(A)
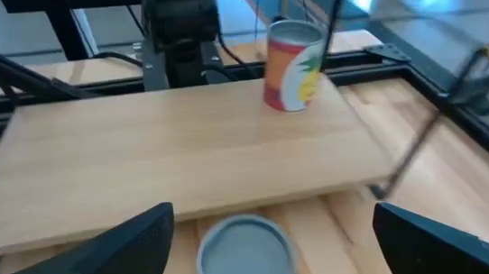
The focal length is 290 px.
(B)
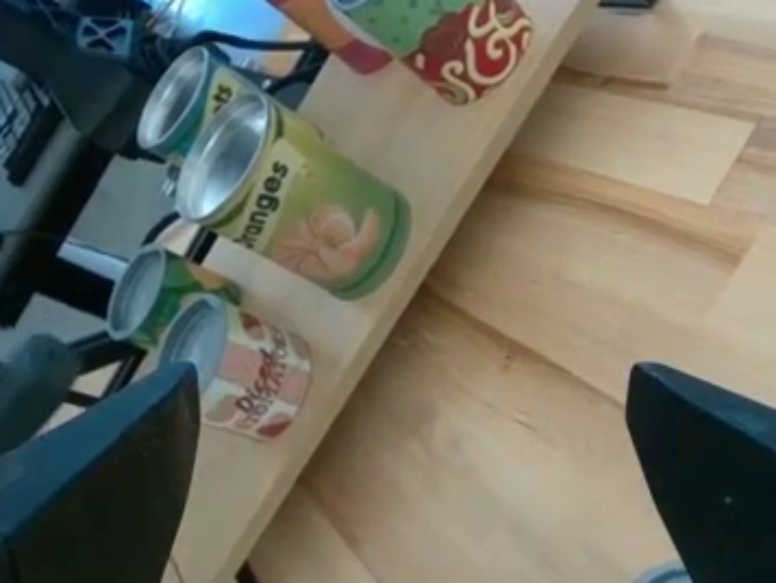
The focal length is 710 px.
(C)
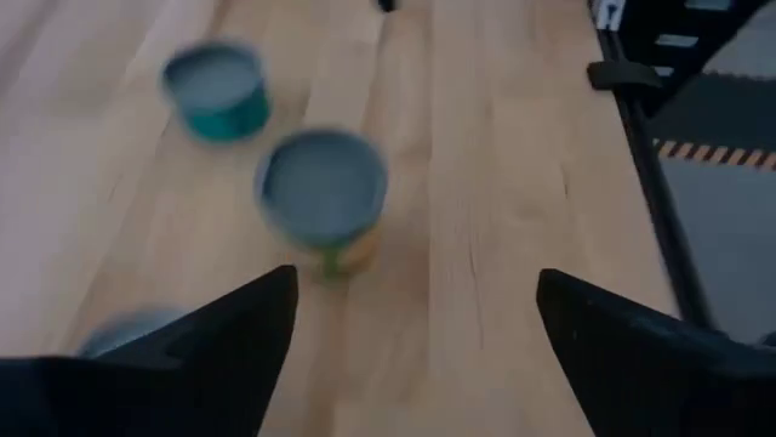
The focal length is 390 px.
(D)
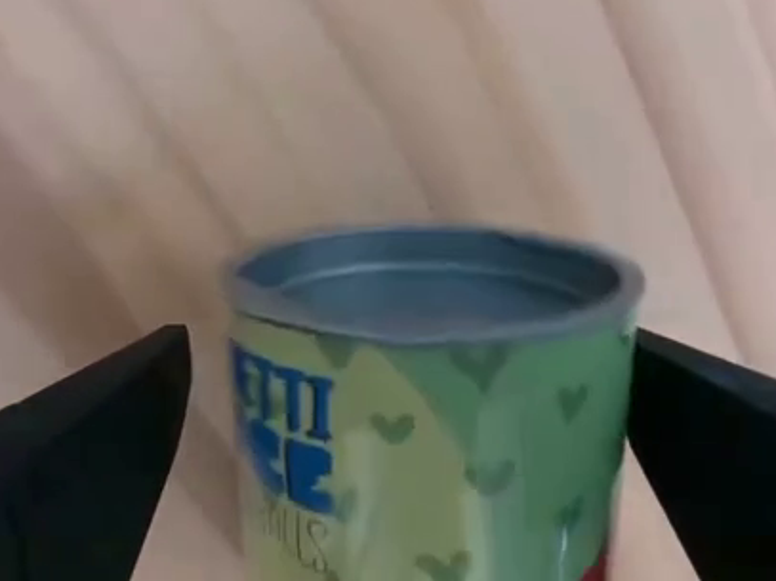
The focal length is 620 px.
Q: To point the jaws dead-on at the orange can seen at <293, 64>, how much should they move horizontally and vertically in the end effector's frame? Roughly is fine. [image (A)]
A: right 3 centimeters / up 5 centimeters
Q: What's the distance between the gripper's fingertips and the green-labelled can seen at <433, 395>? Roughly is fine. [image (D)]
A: 4 centimeters
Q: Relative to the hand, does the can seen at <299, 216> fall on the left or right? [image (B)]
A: left
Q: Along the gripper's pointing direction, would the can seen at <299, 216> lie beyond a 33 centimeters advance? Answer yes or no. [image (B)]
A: no
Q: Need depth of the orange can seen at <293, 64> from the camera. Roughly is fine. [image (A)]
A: 31 centimeters
